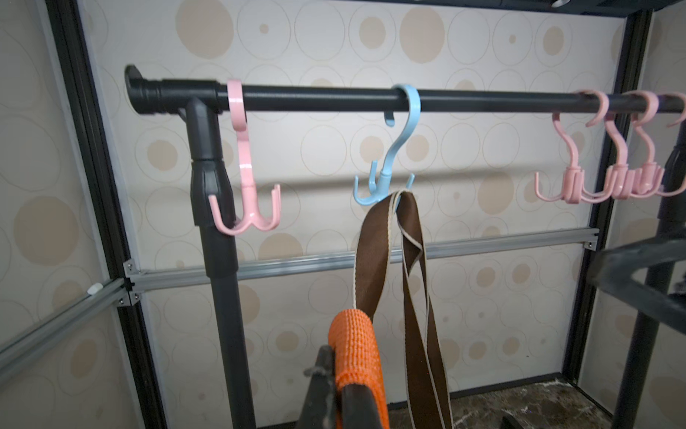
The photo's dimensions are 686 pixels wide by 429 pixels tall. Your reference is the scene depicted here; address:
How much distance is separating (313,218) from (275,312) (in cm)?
24.3

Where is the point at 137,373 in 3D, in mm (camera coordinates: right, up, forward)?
(-464, -335, 545)

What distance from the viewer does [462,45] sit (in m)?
0.568

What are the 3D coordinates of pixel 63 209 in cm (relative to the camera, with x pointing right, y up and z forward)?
(-47.7, 0.7, 41.2)

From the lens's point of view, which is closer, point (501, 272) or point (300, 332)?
point (300, 332)

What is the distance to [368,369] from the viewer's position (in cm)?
7.9

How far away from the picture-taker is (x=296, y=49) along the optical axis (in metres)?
0.509

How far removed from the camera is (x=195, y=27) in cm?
47.1

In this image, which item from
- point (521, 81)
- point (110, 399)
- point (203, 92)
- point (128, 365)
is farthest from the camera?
point (521, 81)

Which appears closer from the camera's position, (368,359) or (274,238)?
(368,359)

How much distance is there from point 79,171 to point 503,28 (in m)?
0.921

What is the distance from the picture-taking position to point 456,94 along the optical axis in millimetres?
232

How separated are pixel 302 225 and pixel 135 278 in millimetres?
361

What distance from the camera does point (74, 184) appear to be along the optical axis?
0.436 meters

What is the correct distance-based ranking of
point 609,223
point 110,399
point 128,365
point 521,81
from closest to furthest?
point 110,399
point 128,365
point 521,81
point 609,223

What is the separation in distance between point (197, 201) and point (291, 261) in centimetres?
40.1

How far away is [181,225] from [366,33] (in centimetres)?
55.1

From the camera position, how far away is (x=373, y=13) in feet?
1.711

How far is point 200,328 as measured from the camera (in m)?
0.588

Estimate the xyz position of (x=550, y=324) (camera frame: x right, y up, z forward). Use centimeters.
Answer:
(64.4, -32.1, 78.7)

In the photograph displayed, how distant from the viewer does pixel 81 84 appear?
431mm

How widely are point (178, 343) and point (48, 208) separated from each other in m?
0.367

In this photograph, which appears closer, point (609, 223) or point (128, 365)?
point (128, 365)
